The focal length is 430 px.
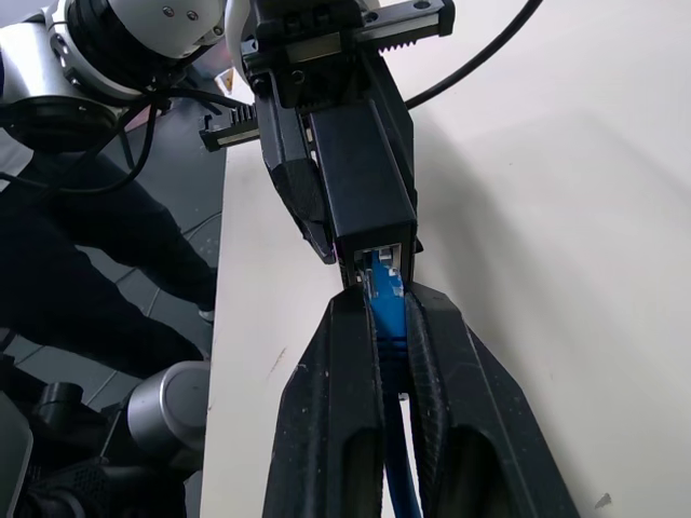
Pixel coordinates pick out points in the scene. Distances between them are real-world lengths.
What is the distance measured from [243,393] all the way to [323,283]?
2.87 inches

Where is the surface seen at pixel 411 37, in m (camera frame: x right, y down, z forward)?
(0.025, -0.074, 0.142)

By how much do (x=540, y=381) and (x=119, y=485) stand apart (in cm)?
31.7

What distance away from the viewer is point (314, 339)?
0.075m

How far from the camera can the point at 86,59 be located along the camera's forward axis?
0.229 m

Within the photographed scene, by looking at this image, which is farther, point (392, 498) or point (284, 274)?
point (284, 274)

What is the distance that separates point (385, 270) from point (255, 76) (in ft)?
0.270

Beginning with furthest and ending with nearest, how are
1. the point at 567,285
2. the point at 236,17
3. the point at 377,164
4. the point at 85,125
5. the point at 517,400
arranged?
the point at 85,125 > the point at 567,285 > the point at 236,17 > the point at 377,164 > the point at 517,400

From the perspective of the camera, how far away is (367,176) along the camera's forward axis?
0.105m

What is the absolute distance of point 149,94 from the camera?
25.9 centimetres

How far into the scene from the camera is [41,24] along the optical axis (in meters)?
0.238

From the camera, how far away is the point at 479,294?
8.22 inches

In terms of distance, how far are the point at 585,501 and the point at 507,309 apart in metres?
0.081

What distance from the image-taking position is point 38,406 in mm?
469

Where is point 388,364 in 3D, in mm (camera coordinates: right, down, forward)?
(10, 21, 84)

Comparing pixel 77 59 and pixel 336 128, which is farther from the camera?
pixel 77 59

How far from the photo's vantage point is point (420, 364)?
0.235 ft

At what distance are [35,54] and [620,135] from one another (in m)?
0.336

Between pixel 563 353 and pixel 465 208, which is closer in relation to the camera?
pixel 563 353

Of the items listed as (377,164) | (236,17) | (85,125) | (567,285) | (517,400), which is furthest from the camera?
(85,125)

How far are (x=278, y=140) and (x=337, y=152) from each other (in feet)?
0.085

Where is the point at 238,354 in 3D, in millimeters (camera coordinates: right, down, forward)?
(-56, 53, 234)

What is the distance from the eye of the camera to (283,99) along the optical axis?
0.138 metres
